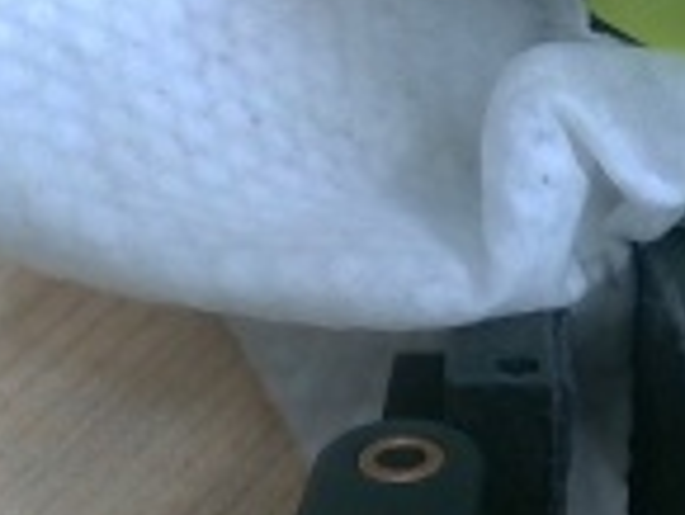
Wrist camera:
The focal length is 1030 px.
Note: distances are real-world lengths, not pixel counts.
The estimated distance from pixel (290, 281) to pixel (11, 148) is 2 centimeters.
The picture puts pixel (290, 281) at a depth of 7 centimeters.
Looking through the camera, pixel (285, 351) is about 11 centimeters away.
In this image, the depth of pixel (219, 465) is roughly 11 centimeters.
